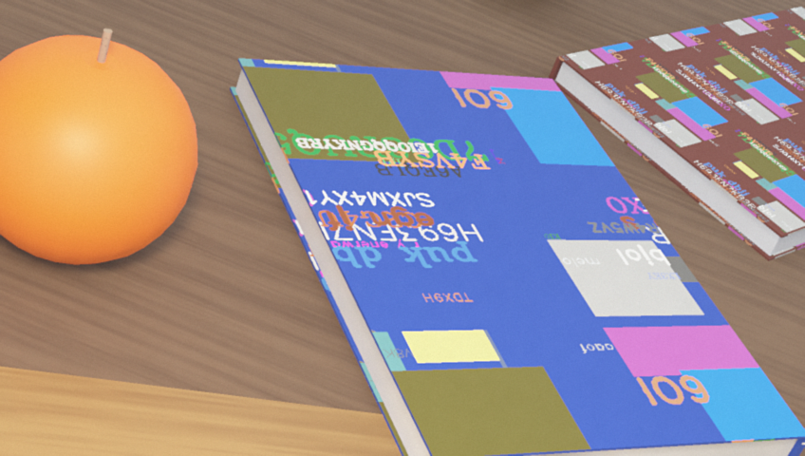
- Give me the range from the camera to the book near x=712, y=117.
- 65.7 cm.
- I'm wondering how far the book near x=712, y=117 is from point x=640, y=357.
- 18.3 cm.
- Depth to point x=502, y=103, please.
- 60.8 cm.
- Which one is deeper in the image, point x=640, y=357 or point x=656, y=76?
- Point x=656, y=76.
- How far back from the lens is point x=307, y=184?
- 52.4 cm.
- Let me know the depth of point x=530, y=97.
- 61.8 cm.
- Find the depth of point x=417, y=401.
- 45.5 cm.
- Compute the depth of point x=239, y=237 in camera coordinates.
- 51.5 cm.
